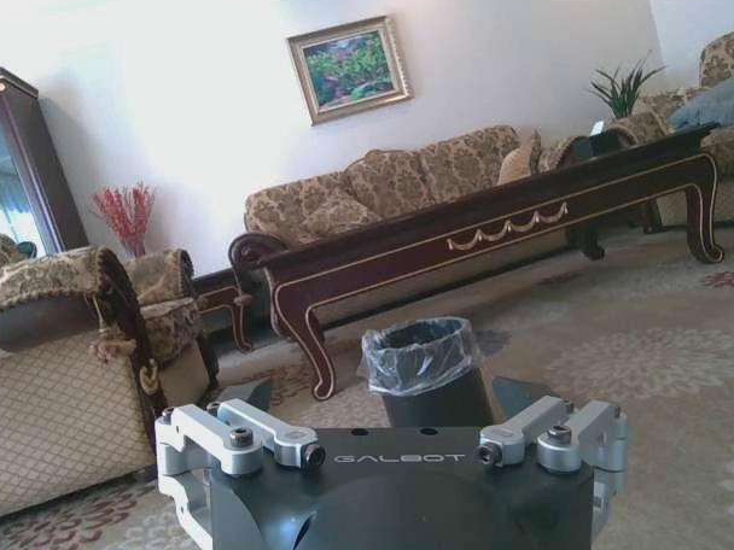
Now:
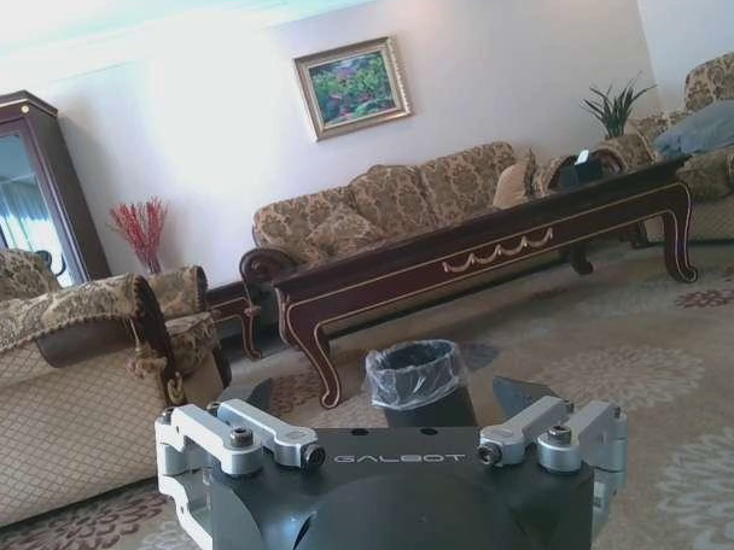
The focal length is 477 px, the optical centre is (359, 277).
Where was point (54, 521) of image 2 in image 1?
[10, 527]
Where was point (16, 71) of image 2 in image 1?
out of view
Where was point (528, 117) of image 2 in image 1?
[531, 101]
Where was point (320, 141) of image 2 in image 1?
[315, 125]
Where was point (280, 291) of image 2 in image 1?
[269, 271]
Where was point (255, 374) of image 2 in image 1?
[244, 366]
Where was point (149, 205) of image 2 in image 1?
[135, 191]
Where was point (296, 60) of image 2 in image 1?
[290, 40]
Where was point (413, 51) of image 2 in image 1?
[412, 31]
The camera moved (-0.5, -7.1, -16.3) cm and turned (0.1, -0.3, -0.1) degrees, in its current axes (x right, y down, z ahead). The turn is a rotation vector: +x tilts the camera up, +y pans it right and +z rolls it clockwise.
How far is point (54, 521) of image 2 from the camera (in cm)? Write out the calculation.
In image 1: (10, 527)
Lens distortion: small
With the camera's turn undone = (10, 527) rotated by (-0.1, 0.3, 0.1) degrees = (13, 527)
Shift in x = 13 - 54 = -41 px
Pixels from centre = 13 - 359 = -346 px
Depth = (focal length · move right - pixels from centre · move ahead) / shift = (477 · (-0.5) - (-346) · (-16.3)) / (-41) = (-238.5 - 5639.8) / (-41) = -5878.3 / (-41) = 143.4 cm
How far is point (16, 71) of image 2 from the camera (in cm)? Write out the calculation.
In image 1: out of view, so can't triangulate
Depth ≈ 340.5 cm
